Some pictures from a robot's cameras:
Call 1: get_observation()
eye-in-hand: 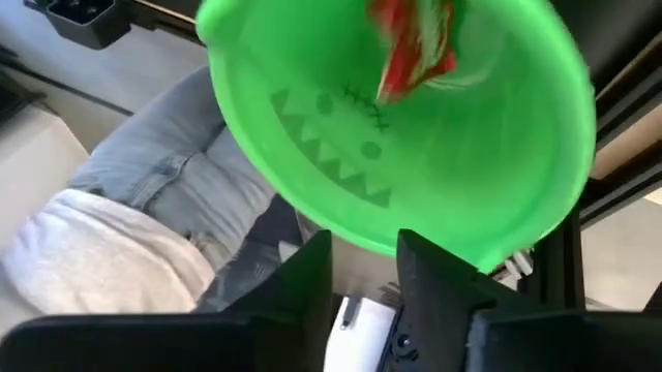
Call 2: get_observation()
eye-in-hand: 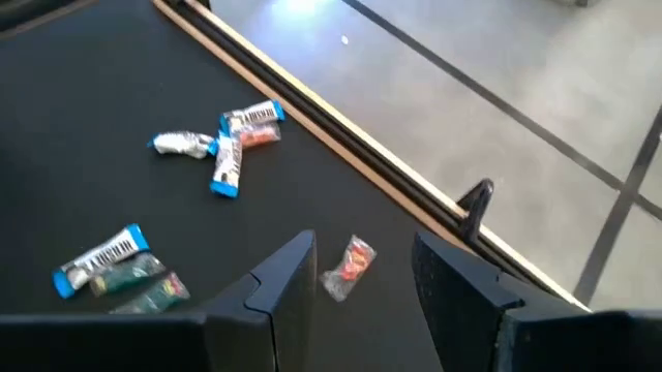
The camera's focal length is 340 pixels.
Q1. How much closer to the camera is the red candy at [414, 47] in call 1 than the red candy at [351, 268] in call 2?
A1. 21.8 cm

